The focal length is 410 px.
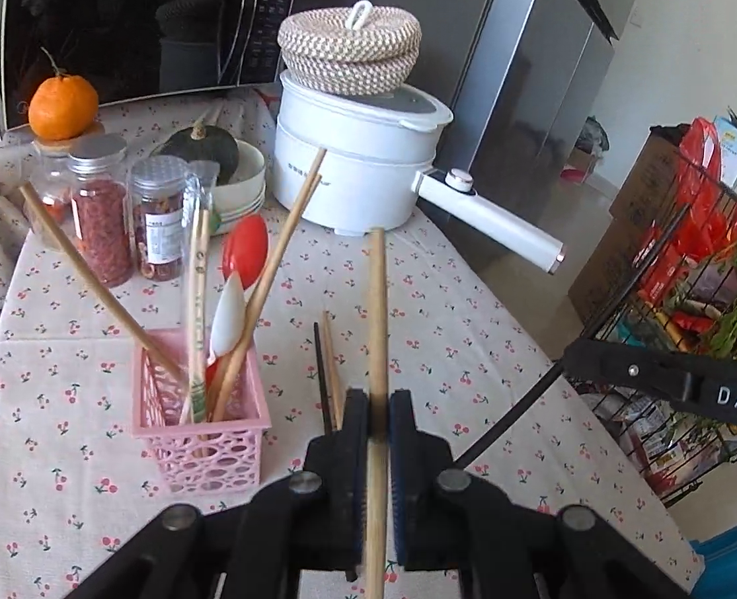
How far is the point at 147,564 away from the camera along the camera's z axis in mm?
52

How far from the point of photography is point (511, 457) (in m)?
0.336

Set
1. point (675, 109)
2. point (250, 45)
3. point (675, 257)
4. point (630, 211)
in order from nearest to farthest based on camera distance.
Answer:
point (675, 257) < point (250, 45) < point (630, 211) < point (675, 109)

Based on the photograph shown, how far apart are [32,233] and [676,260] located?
787mm

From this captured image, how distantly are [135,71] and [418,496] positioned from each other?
596mm

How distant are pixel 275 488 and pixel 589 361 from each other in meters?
0.154

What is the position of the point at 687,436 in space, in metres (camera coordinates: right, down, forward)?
(0.368, 0.159, 0.343)

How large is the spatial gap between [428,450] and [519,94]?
698 millimetres

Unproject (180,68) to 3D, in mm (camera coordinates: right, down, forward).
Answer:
(-275, -335, 476)

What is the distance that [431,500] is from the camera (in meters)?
0.075

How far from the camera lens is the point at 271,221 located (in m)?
0.520

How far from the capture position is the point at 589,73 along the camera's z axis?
87.4 cm

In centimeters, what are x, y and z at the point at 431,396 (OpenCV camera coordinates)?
(5.9, 9.2, 37.5)

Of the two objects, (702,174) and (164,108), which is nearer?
(702,174)

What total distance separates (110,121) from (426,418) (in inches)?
22.60

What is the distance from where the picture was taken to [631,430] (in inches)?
16.67

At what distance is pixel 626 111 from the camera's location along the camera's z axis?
81.58 inches

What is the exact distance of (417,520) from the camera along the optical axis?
70 mm

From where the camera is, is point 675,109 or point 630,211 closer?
point 630,211

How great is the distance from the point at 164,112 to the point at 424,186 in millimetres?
422

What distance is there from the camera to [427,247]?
56.9 centimetres

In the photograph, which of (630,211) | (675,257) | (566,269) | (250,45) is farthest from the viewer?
(566,269)

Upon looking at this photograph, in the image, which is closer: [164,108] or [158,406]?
[158,406]
